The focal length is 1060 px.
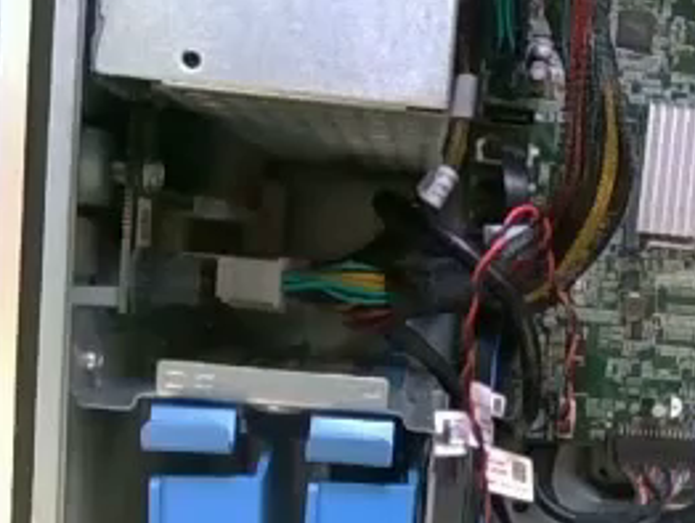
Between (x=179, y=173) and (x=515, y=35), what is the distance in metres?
0.129

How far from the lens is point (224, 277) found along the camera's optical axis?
257mm

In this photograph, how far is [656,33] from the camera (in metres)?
0.335

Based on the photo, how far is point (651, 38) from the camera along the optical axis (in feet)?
1.095

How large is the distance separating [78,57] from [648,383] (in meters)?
0.214

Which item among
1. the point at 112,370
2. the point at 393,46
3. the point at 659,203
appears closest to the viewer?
the point at 393,46

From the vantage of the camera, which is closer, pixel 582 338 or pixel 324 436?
pixel 324 436

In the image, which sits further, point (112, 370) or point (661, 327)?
point (661, 327)

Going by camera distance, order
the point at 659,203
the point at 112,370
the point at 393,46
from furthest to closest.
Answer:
the point at 659,203 → the point at 112,370 → the point at 393,46

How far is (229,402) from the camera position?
0.206 meters

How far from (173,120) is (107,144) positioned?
0.064ft

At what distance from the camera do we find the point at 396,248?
0.997ft

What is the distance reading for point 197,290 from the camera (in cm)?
22.3

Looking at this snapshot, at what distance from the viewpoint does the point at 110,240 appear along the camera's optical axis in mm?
221

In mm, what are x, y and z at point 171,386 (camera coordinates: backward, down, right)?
(-206, 24, -33)

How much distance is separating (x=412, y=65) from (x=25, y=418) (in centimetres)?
9.4

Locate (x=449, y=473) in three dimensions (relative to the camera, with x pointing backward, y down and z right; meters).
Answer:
(-0.283, 0.058, 0.028)

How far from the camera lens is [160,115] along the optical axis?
0.230 meters

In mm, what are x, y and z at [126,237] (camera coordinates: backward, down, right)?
(-220, -4, -43)

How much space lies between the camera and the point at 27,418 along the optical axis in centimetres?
19.7

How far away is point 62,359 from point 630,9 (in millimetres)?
219

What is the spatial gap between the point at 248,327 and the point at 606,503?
0.462 feet

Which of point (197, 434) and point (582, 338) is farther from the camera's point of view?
point (582, 338)
